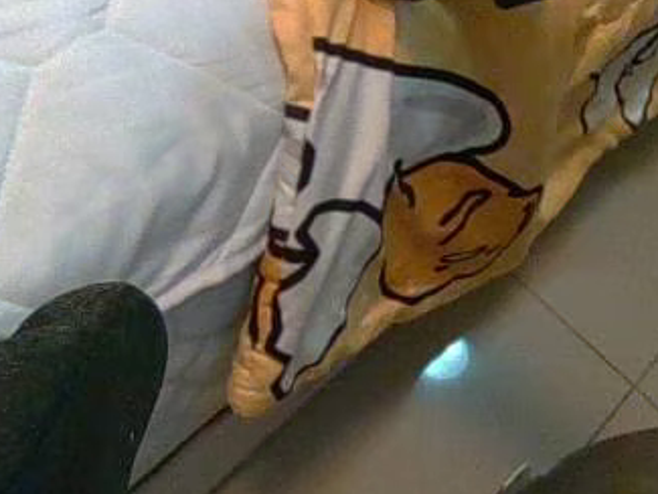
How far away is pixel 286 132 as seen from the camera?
0.361 metres

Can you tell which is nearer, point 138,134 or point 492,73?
point 138,134

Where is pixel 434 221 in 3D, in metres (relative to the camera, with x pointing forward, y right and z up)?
(0.496, 0.063, 0.014)

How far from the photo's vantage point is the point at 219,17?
0.345m

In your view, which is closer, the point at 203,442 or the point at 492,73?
the point at 492,73

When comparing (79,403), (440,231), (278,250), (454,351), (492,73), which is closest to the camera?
(79,403)

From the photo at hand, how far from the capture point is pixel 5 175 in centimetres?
29.9

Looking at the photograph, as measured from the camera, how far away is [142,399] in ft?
0.310

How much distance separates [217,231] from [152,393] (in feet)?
0.864

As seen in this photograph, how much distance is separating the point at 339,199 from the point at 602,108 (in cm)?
41.2

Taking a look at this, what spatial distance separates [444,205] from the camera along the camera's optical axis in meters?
0.489

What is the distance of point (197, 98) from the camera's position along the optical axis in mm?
338

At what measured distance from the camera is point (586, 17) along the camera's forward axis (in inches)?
18.91

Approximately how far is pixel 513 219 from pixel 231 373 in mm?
214

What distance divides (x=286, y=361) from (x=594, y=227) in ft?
2.362

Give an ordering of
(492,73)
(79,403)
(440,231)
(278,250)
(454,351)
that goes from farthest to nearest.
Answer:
(454,351) > (440,231) > (492,73) > (278,250) > (79,403)

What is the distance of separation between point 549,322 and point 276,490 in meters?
0.374

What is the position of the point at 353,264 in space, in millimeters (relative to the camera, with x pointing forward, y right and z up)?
(425, 13, -10)

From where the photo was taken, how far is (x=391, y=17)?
1.240 ft

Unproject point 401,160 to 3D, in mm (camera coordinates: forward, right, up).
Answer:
(434, 38, 44)

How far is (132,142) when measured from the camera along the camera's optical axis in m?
0.322

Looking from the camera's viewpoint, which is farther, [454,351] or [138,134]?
[454,351]

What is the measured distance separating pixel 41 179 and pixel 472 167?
0.254m
